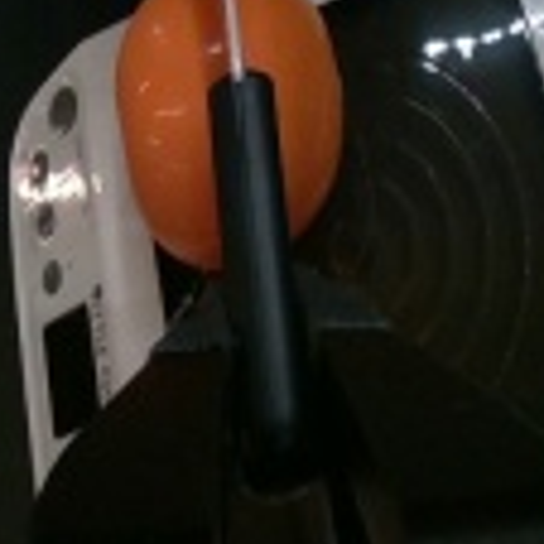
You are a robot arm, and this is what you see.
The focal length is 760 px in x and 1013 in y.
How far is the orange located at x=175, y=103 from where the picture was taken?
[A] 157 mm
[B] 73 mm
[C] 34 mm
Answer: A
How far into the scene is the scale located at x=531, y=151, counting from the camera?
[A] 200 mm
[B] 404 mm
Answer: A
Tell me how far into the scene the knife located at x=247, y=247 sits, measured from the camera.
[A] 117 mm
[B] 240 mm
[C] 28 mm
[D] 57 mm
Answer: A
For this image, determine the depth of pixel x=272, y=435.
[A] 190 mm
[B] 324 mm
[C] 111 mm
Answer: C
Camera-to-pixel x=353, y=166 range?
[A] 97 mm
[B] 143 mm
[C] 213 mm
[D] 65 mm
Answer: C
